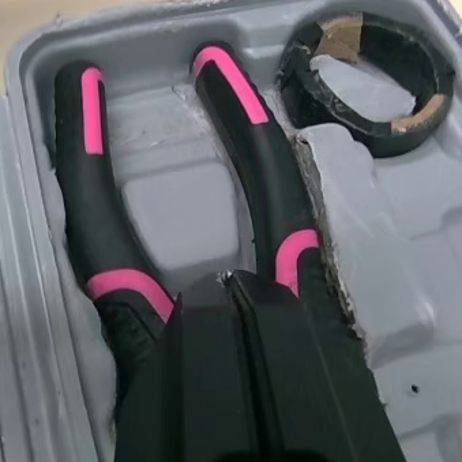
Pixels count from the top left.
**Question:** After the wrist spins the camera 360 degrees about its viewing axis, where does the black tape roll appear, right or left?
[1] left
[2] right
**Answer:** [2] right

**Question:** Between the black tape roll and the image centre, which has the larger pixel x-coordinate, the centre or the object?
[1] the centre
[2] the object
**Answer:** [2] the object

